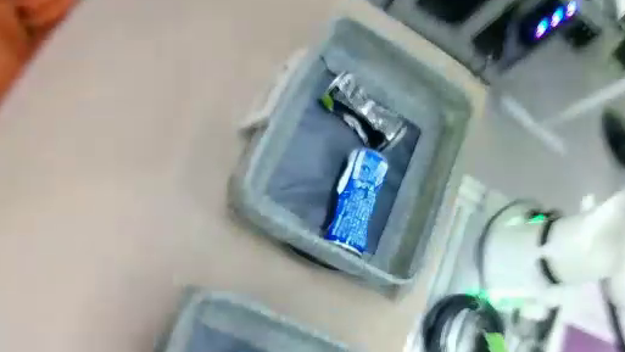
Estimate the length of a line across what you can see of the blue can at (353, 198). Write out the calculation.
Physical span ≈ 4.5 cm
Edge pixels: (338, 194), (375, 204)
Span in the image = sqrt((375 - 338)^2 + (204 - 194)^2) = 38 px
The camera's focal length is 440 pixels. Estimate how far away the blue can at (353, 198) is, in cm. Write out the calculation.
Distance from the camera = focal length * physical span / span in the image = 440 * 4.5 / 38 = 52.1 cm
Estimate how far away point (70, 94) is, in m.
0.441
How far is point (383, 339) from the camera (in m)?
0.552
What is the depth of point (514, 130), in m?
1.862
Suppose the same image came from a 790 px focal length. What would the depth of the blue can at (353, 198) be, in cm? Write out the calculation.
Distance from the camera = focal length * physical span / span in the image = 790 * 4.5 / 38 = 93.6 cm
